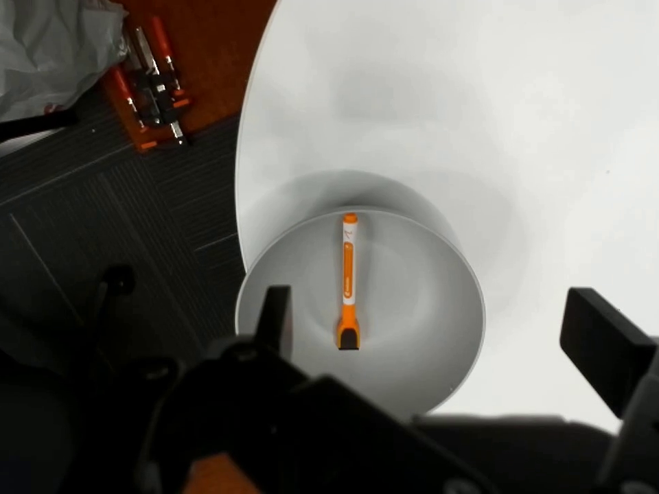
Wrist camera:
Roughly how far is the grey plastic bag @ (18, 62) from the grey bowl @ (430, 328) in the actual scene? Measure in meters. 0.801m
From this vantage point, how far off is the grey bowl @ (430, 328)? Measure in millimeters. 401mm
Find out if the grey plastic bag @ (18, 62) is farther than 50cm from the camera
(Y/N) Y
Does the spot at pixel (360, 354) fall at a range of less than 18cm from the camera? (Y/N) N
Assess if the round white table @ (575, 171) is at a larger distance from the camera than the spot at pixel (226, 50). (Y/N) N
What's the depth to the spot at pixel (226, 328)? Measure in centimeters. 125.5cm
